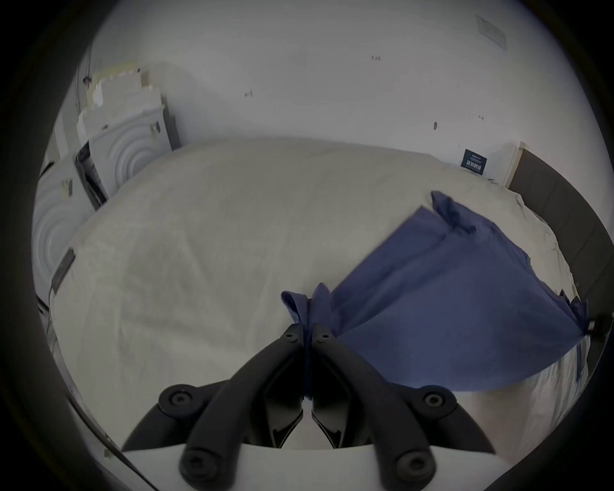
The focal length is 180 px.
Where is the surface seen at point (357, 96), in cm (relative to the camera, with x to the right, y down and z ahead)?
(23.5, -70.3, 64.0)

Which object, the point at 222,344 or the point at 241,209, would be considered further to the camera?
the point at 241,209

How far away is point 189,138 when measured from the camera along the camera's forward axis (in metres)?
0.929

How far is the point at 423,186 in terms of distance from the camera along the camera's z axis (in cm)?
42.1

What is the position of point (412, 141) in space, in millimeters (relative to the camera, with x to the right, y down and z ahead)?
(529, -530, 718)

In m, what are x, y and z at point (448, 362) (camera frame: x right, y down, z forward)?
(0.156, 0.128, 0.132)

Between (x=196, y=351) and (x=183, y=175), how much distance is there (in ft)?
1.819

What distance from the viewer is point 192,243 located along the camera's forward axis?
0.263 meters

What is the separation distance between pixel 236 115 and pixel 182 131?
0.476m

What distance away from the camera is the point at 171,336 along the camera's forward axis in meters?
0.158

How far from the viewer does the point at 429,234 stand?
0.894ft

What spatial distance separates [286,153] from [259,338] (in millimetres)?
568

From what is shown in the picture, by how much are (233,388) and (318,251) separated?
0.212 m

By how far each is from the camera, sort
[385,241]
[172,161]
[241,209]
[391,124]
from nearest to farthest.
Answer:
[385,241] < [241,209] < [172,161] < [391,124]

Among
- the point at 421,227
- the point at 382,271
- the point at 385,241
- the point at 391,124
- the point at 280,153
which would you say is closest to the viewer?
the point at 382,271

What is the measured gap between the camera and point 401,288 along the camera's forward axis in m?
0.204

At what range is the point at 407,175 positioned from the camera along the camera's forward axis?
1.539 ft

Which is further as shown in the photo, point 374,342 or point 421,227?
point 421,227

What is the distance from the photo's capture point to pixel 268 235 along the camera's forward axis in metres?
0.274

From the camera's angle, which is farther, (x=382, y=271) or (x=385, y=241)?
(x=385, y=241)

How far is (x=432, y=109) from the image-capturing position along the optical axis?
56.5 centimetres

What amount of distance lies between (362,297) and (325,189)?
0.254m

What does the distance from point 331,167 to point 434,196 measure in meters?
0.283
